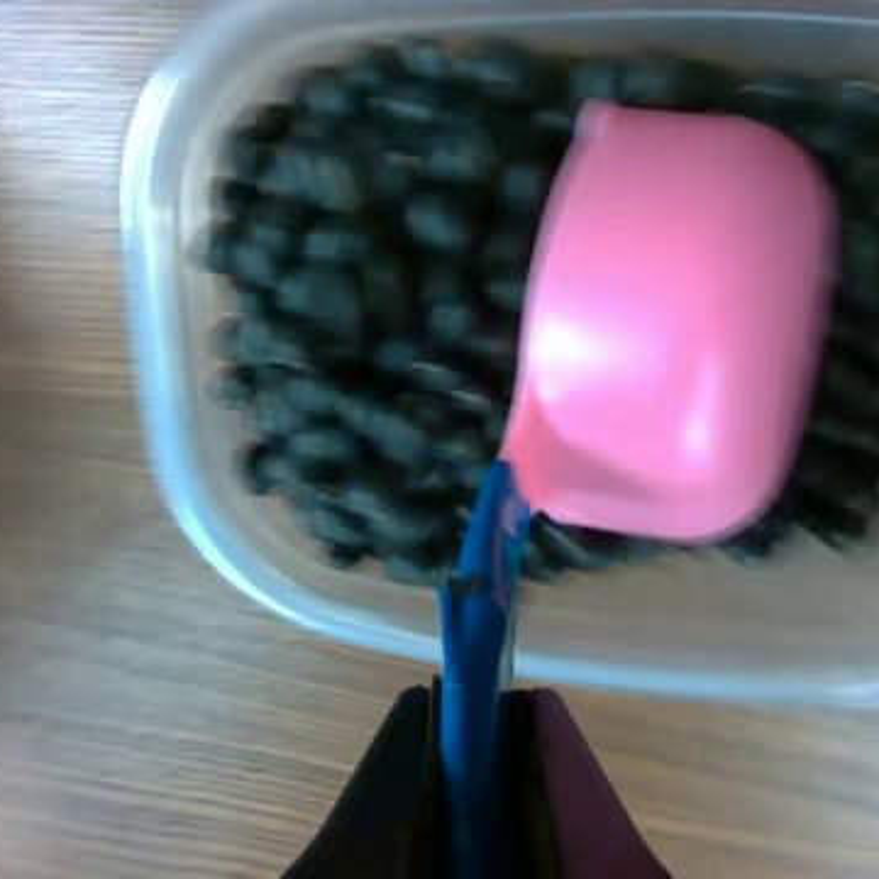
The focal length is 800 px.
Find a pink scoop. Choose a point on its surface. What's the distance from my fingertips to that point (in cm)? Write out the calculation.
Where the fingertips would meet: pixel (481, 728), depth ≈ 9.5 cm
Pink scoop: pixel (677, 282), depth ≈ 12.1 cm
Forward = object depth − fingertip depth = 12.1 − 9.5 = 2.6 cm
Right of the fingertips ≈ 3.0 cm
Down from the fingertips ≈ -5.9 cm
Distance = √(forward² + right² + down²) = √(2.6² + 3.0² + (-5.9)²) = 7.1 cm
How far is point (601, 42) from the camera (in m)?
0.18
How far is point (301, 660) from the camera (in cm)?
24.7
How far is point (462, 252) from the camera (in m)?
0.13
